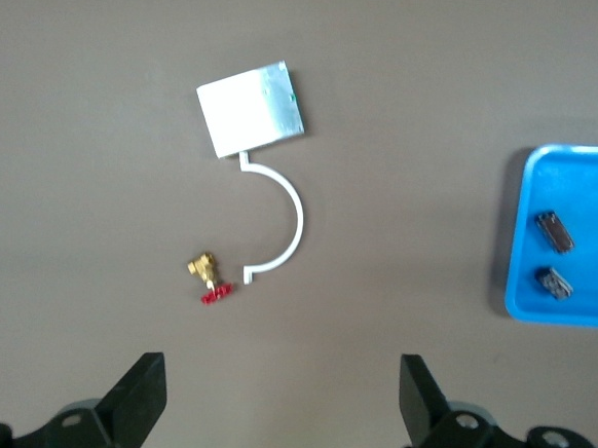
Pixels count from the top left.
If I'm looking through this camera, how far away is the point at (207, 101)? Answer in a sentence.
The depth is 56.0 cm.
Report the depth value at the point at (39, 183). Tell me briefly.
Looks like 63.1 cm.
What depth does the camera see the point at (117, 235) at? Answer in a sentence.
Its depth is about 63.7 cm.
Looking at this photo, is the point at (87, 417) or the point at (537, 404) farther from where the picture was taken? Answer in a sentence.
That would be the point at (537, 404).
